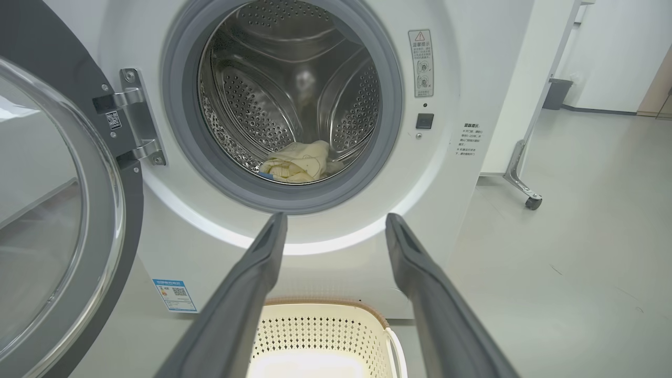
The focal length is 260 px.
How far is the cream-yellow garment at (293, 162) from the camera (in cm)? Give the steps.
True size ≈ 15.1 cm
Opposite edges: (261, 165), (329, 160)
Apparent size = √((329 - 261)² + (165 - 160)²) = 68 px
Depth = focal length · true size / apparent size = 260 · 15.1 / 68 = 57.7 cm
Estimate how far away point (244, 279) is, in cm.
7.8
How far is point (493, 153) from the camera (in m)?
1.116
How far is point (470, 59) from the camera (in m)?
0.310
